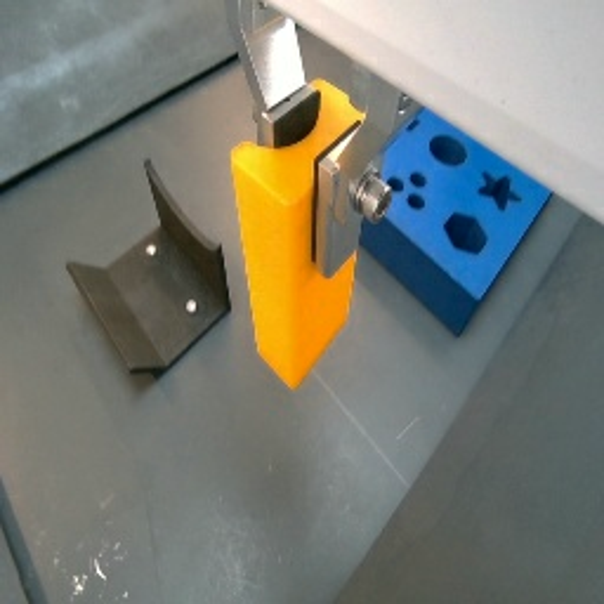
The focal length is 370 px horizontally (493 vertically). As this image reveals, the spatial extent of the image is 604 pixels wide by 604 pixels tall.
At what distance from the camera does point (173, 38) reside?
0.531m

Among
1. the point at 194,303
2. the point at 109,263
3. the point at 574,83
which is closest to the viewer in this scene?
the point at 574,83

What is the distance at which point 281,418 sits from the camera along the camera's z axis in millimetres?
331

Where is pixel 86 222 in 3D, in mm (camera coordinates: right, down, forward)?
(-243, -69, 426)

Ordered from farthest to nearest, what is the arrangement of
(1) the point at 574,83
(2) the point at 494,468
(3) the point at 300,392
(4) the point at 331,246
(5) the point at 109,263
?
(5) the point at 109,263 → (3) the point at 300,392 → (2) the point at 494,468 → (4) the point at 331,246 → (1) the point at 574,83

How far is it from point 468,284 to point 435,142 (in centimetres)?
16.5

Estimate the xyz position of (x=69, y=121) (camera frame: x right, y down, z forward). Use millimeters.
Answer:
(-291, -175, 470)

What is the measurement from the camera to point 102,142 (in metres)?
0.489

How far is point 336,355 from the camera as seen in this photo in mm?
361

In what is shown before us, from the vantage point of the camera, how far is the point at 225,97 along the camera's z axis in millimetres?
539

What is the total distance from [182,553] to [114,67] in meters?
0.466

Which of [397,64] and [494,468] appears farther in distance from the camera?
[494,468]

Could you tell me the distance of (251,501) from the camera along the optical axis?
300 millimetres

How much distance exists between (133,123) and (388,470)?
1.528 ft

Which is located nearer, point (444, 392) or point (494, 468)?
point (494, 468)

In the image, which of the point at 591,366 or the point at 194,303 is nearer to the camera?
the point at 591,366

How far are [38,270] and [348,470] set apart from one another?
35.8 cm

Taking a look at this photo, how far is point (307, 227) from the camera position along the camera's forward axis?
135 mm

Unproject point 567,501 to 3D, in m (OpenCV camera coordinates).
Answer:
(0.167, 0.092, 0.224)

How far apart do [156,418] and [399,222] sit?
0.271 metres

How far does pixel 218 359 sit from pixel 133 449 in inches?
3.67

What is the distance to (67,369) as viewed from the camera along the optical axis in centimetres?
34.6

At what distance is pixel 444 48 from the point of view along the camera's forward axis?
6.7cm
